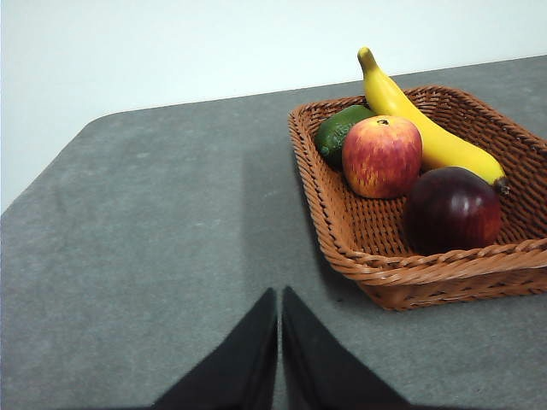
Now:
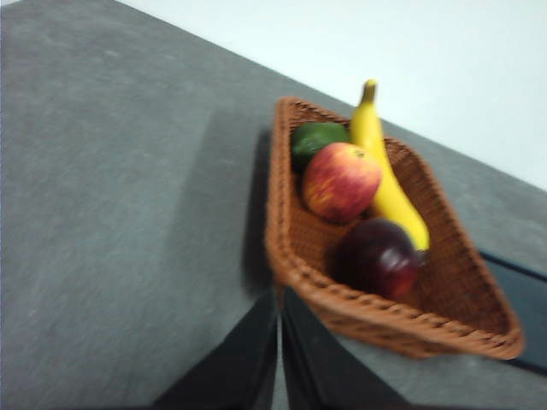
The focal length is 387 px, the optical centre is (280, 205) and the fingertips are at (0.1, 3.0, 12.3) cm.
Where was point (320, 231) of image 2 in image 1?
[384, 212]
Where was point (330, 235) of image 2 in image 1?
[395, 211]
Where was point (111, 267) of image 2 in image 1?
[205, 335]
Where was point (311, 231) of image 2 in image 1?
[375, 217]
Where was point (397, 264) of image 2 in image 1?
[471, 207]
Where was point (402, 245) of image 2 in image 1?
[465, 186]
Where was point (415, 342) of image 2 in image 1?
[533, 276]
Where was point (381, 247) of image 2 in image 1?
[443, 198]
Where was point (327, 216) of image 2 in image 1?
[385, 195]
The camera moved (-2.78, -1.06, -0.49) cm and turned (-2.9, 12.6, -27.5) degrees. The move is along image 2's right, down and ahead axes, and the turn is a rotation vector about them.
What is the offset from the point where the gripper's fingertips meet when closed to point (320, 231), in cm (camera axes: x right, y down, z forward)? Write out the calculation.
Match in image 1: (384, 212)
Lens distortion: small
With the camera's turn undone = (384, 212) rotated by (2.9, -12.6, 27.5) degrees = (290, 219)
Disparity in x = 290 - 320 = -30 px
Pixels from centre = 290 - 280 = 10 px
Depth = (focal length × move right - pixels from centre × move ahead) / disparity = (387 × (-2.78) - 10 × (-0.49)) / (-30) = (-1075.86 - (-4.9)) / (-30) = -1070.96 / (-30) = 35.7 cm
Right of the camera = (x - centre x) × depth / focal length = (320 - 280) × 35.7 / 387 = 3.7 cm
Down from the camera = (y - centre y) × depth / focal length = (231 - 205) × 35.7 / 387 = 2.4 cm
From the fingertips = (right, down, depth) - fingertips = (3.7, 2.4, 35.7) - (0.1, 3.0, 12.3) = (3.6, -0.6, 23.4) cm
Between the fingers? no
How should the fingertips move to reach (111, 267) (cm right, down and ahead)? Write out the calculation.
Match in image 1: (205, 335)
Lens distortion: small
With the camera's turn undone = (205, 335) rotated by (2.9, -12.6, 27.5) degrees = (63, 251)
Disparity in x = 63 - 111 = -48 px
Pixels from centre = 63 - 280 = -217 px
Depth = (focal length × move right - pixels from centre × move ahead) / disparity = (387 × (-2.78) - (-217) × (-0.49)) / (-48) = (-1075.86 - 106.33) / (-48) = -1182.19 / (-48) = 24.6 cm
Right of the camera = (x - centre x) × depth / focal length = (111 - 280) × 24.6 / 387 = -10.7 cm
Down from the camera = (y - centre y) × depth / focal length = (267 - 205) × 24.6 / 387 = 3.9 cm
From the fingertips = (right, down, depth) - fingertips = (-10.7, 3.9, 24.6) - (0.1, 3.0, 12.3) = (-10.8, 0.9, 12.3) cm
Between the fingers? no
